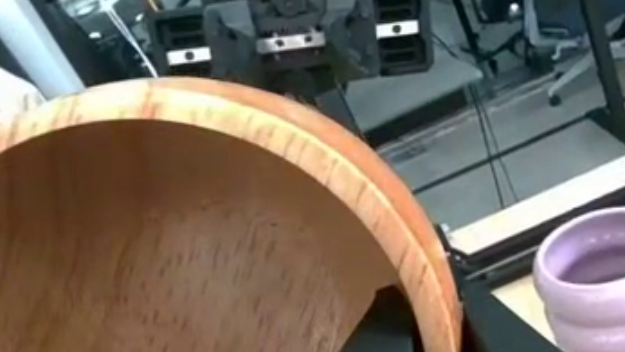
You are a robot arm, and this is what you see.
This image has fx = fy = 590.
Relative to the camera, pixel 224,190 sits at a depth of 13 cm.
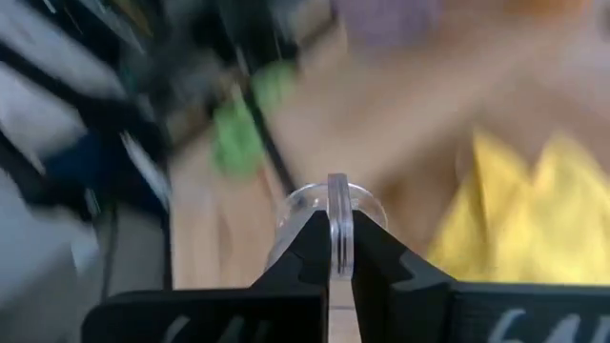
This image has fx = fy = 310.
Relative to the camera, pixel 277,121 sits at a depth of 35 cm.
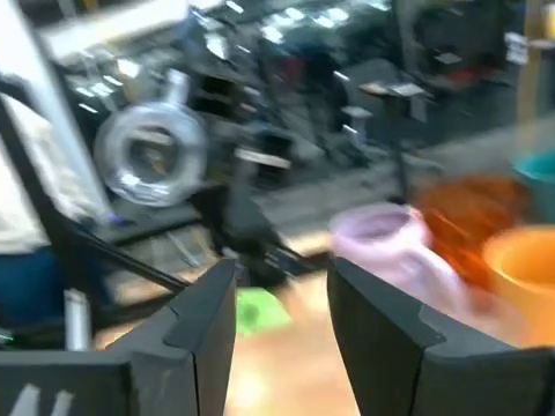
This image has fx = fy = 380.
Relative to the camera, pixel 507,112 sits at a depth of 380 cm.
